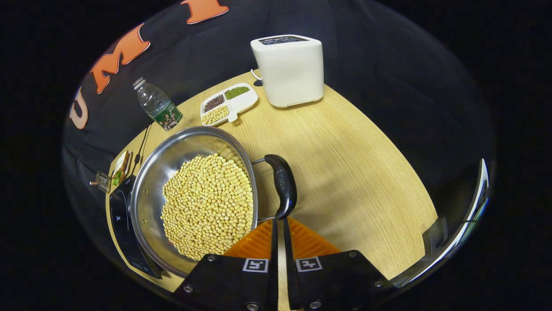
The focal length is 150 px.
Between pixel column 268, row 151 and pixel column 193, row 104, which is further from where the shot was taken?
pixel column 193, row 104
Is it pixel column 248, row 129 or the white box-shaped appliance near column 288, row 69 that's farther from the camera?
pixel column 248, row 129
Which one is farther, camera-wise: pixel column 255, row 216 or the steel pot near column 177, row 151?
steel pot near column 177, row 151
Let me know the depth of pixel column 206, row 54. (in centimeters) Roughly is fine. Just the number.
39
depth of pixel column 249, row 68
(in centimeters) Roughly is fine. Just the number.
52
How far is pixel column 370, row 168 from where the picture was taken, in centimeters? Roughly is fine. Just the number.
19
